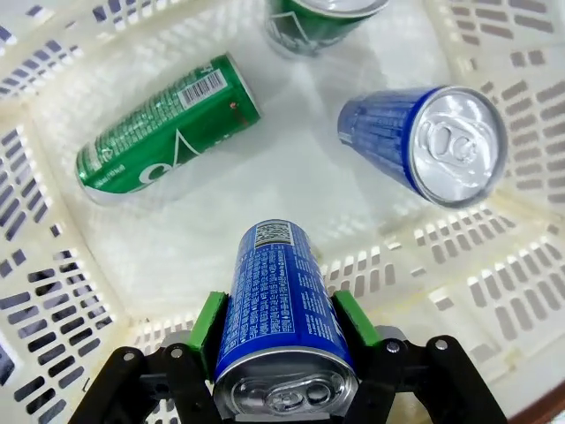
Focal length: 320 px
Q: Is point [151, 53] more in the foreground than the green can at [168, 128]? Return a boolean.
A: False
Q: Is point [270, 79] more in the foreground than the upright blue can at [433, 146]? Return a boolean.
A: False
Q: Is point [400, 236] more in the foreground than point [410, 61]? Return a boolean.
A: False
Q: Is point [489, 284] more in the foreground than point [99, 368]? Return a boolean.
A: True
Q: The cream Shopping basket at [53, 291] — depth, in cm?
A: 19.5
